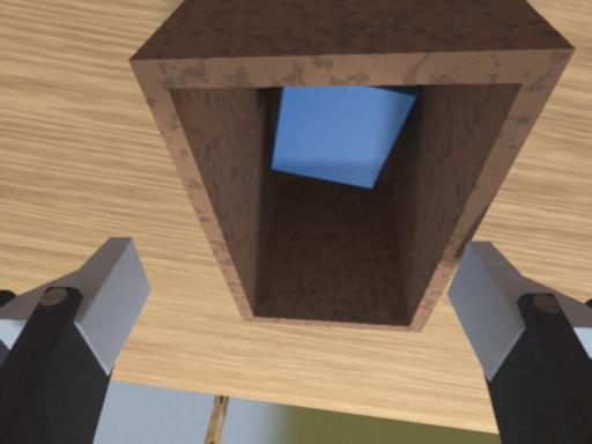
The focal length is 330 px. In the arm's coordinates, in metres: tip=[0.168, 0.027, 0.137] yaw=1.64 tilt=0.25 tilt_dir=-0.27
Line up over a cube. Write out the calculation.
Cube: pixel (340, 130)
Spot straight below the gripper: (311, 150)
Error right in the picture: about 0.010 m
Error up in the picture: about 0.009 m
Picture right, in the arm's axes = (cos(yaw), sin(yaw)) = (cos(1.64), sin(1.64)) = (-0.069, 0.998)
Picture up, in the arm's axes = (-sin(yaw), cos(yaw)) = (-0.998, -0.069)
Move = error right * picture right + error up * picture up = 0.010 * (-0.069, 0.998) + 0.009 * (-0.998, -0.069) = (-0.010, 0.009) m
Target = tip + move = (0.168, 0.027) + (-0.010, 0.009) = (0.158, 0.036) m
Length of the move = sqrt((-0.010)^2 + 0.009^2) = 0.013 m
Already lined up (within 0.02 m)? 0.013 < 0.02, so yes
